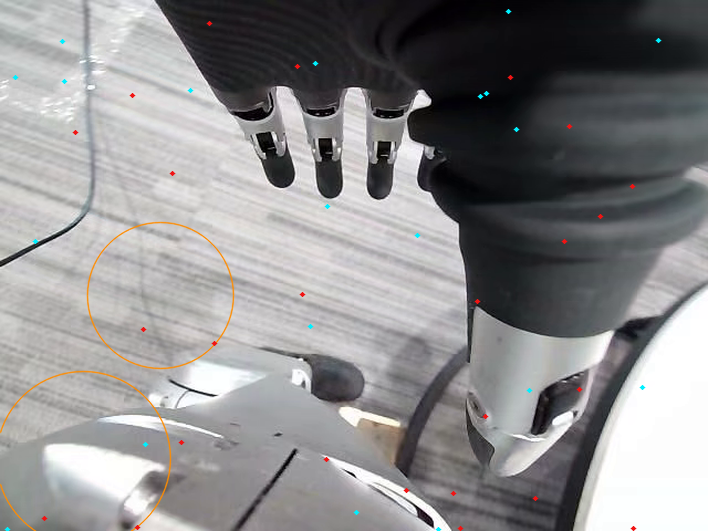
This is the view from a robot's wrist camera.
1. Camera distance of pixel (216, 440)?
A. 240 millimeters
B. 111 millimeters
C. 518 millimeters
B
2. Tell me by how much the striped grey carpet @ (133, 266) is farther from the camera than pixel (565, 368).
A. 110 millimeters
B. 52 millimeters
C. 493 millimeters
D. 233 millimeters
C
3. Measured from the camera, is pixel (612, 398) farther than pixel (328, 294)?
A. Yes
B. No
B
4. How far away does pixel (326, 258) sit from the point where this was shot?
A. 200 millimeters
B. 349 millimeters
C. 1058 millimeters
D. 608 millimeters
D
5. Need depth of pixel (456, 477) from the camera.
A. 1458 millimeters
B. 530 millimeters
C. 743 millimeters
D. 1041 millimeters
B
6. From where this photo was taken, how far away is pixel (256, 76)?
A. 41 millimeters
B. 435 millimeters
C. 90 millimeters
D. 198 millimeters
C
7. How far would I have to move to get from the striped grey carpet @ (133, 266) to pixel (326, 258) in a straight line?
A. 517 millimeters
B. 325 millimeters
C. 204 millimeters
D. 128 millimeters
B
